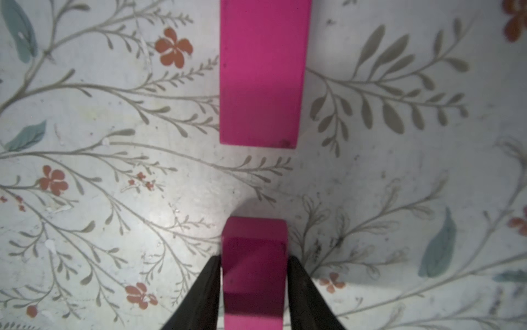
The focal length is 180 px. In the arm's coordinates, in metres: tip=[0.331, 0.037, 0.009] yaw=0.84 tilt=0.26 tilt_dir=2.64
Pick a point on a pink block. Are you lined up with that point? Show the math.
Pink block: pixel (264, 31)
Where the gripper would land: (256, 267)
Error right in the image ≈ 0.002 m
Error up in the image ≈ 0.096 m
Image right, in the arm's axes = (cos(yaw), sin(yaw)) = (cos(0.84), sin(0.84)) = (0.667, 0.745)
Image up, in the arm's axes = (-sin(yaw), cos(yaw)) = (-0.745, 0.667)
Move = error right × image right + error up × image up = 0.002 × (0.667, 0.745) + 0.096 × (-0.745, 0.667) = (-0.070, 0.066) m
New position = tip + move = (0.331, 0.037) + (-0.070, 0.066) = (0.261, 0.103) m
Length of the move = √((-0.070)² + 0.066²) = 0.096 m
Lined up (within 0.02 m)? 0.096 ≥ 0.02, so no
